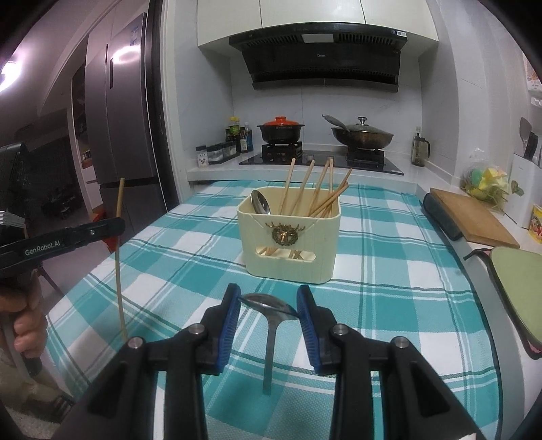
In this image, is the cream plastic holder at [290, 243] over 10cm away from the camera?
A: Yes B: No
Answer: A: Yes
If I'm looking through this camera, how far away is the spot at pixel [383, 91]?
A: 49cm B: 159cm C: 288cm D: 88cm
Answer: D: 88cm
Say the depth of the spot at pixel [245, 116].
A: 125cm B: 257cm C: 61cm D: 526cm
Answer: A: 125cm
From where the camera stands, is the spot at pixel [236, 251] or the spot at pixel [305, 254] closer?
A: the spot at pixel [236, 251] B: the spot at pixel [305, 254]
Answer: B: the spot at pixel [305, 254]
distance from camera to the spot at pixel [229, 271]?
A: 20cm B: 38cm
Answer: B: 38cm
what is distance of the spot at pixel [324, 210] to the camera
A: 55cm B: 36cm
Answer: B: 36cm
